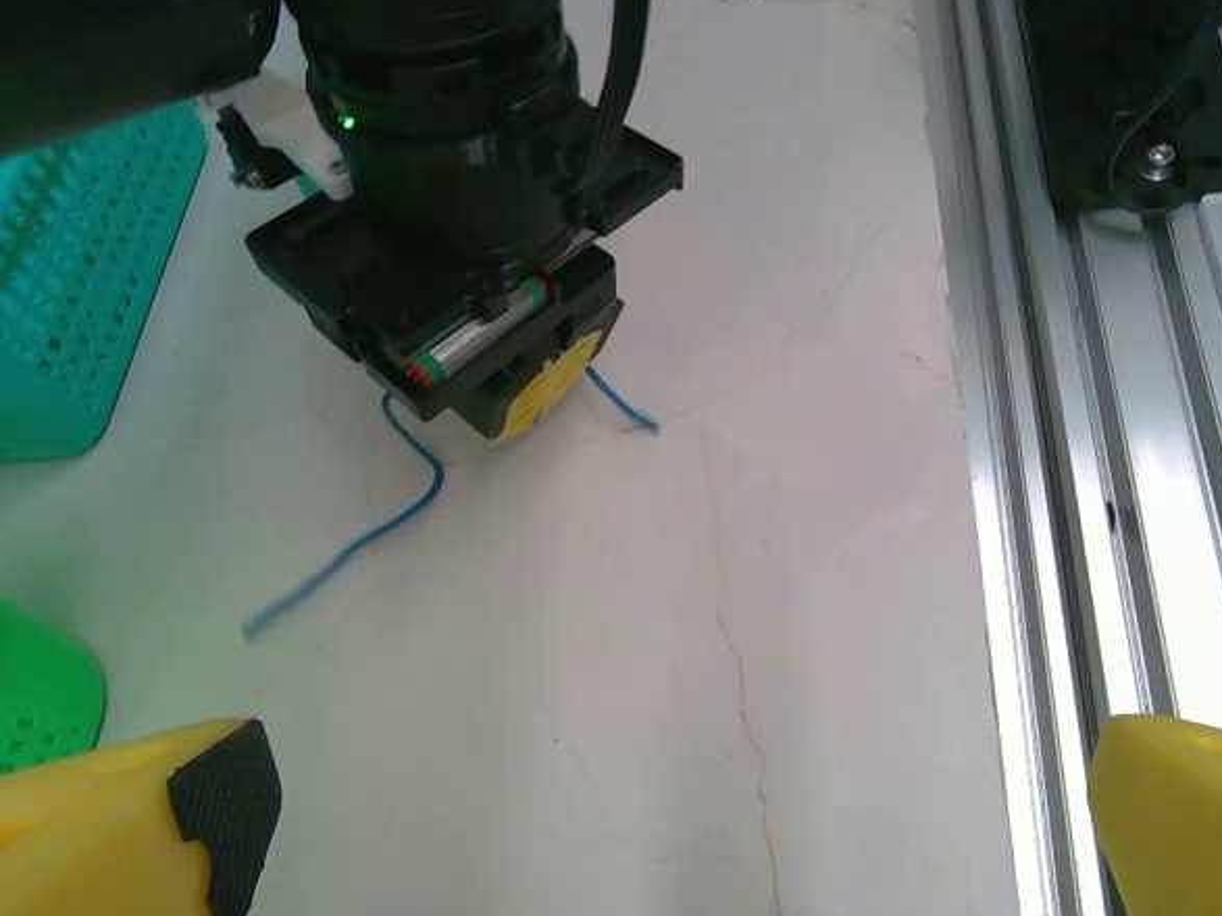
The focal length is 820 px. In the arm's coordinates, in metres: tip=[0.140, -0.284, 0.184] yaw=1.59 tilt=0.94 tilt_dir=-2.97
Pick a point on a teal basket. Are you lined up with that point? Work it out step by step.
Teal basket: at (94, 205)
Spot straight below the gripper: (800, 830)
Gap right in the image ≈ -0.270 m
Gap up in the image ≈ 0.238 m
Image right, in the arm's axes = (cos(yaw), sin(yaw)) = (cos(1.59), sin(1.59)) = (-0.019, 1.000)
Image up, in the arm's axes = (-sin(yaw), cos(yaw)) = (-1.000, -0.019)
Move = gap right · image right + gap up · image up = -0.270 · (-0.019, 1.000) + 0.238 · (-1.000, -0.019) = (-0.233, -0.275) m
Goal = tip + move = (0.140, -0.284) + (-0.233, -0.275) = (-0.093, -0.559) m
Distance to move = √((-0.233)² + (-0.275)²) = 0.360 m
Lined up (within 0.02 m)? 0.360 ≥ 0.02, so no
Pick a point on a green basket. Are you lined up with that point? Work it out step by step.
Green basket: at (53, 690)
Spot straight below the gripper: (800, 830)
Gap right in the image ≈ -0.241 m
Gap up in the image ≈ 0.044 m
Image right, in the arm's axes = (cos(yaw), sin(yaw)) = (cos(1.59), sin(1.59)) = (-0.019, 1.000)
Image up, in the arm's axes = (-sin(yaw), cos(yaw)) = (-1.000, -0.019)
Move = gap right · image right + gap up · image up = -0.241 · (-0.019, 1.000) + 0.044 · (-1.000, -0.019) = (-0.039, -0.242) m
Goal = tip + move = (0.140, -0.284) + (-0.039, -0.242) = (0.101, -0.526) m
Distance to move = √((-0.039)² + (-0.242)²) = 0.245 m
Lined up (within 0.02 m)? 0.245 ≥ 0.02, so no
